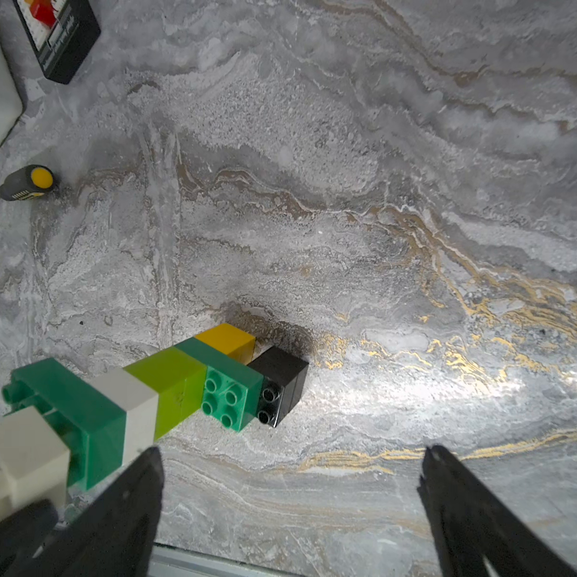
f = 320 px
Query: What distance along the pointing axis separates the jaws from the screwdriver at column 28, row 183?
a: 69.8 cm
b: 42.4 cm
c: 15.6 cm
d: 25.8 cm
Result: d
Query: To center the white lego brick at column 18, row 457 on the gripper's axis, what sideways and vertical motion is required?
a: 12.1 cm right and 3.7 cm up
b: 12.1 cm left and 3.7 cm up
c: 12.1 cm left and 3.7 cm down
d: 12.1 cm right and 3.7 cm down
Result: c
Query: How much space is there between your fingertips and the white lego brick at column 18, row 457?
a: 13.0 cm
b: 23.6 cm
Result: a
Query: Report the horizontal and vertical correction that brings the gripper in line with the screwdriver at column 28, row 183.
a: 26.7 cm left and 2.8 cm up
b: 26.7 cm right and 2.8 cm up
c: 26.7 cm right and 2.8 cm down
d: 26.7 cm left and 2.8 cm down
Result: a
